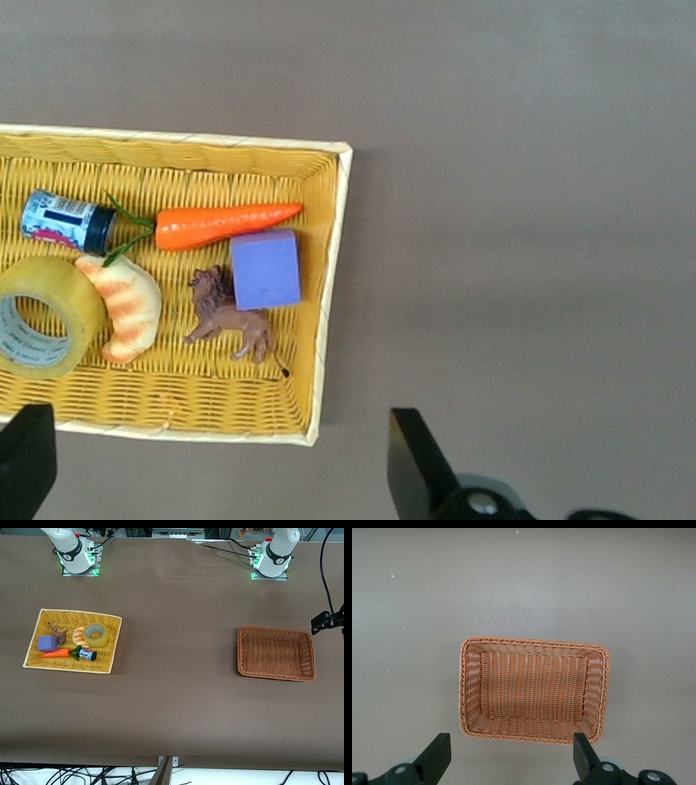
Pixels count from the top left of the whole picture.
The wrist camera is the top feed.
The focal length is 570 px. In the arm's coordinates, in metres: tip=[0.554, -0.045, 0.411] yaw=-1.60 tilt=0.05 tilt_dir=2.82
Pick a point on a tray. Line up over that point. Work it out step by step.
Tray: at (126, 138)
Going straight down, the gripper lands at: (255, 210)
Gap right in the picture: about -0.108 m
Gap up in the picture: about 0.071 m
Picture right, in the arm's axes = (cos(yaw), sin(yaw)) = (cos(-1.60), sin(-1.60)) = (-0.029, -1.000)
Picture up, in the arm's axes = (-sin(yaw), cos(yaw)) = (1.000, -0.029)
Move = gap right * picture right + gap up * picture up = -0.108 * (-0.029, -1.000) + 0.071 * (1.000, -0.029) = (0.074, 0.106) m
Target = tip + move = (0.554, -0.045) + (0.074, 0.106) = (0.628, 0.061) m
Length of the move = sqrt(0.074^2 + 0.106^2) = 0.129 m
Lined up to begin with (within 0.02 m)? 0.129 >= 0.02, so no
